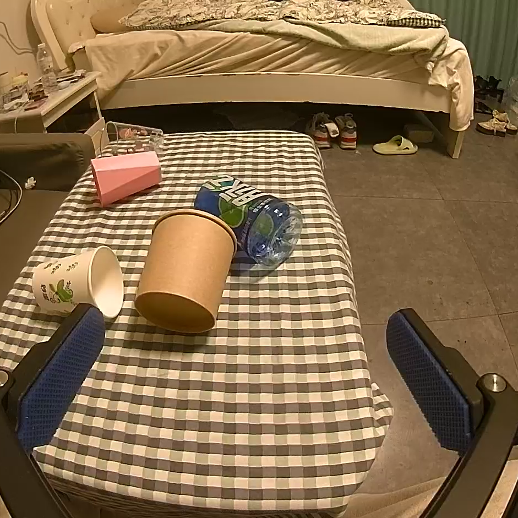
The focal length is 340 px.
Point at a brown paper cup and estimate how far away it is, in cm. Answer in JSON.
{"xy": [181, 286], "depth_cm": 26.1}
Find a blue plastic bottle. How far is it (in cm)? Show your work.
Pixel: (267, 224)
Edges: (196, 194), (294, 243)
Span in the image = sqrt((294 - 196)**2 + (243 - 194)**2) = 110 px
True span ~ 12.1 cm
Distance = focal length * true span / span in the image = 340 * 12.1 / 110 = 37.4 cm
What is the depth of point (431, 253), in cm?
104.8
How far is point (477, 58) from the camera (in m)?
2.49
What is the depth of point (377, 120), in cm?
175.8
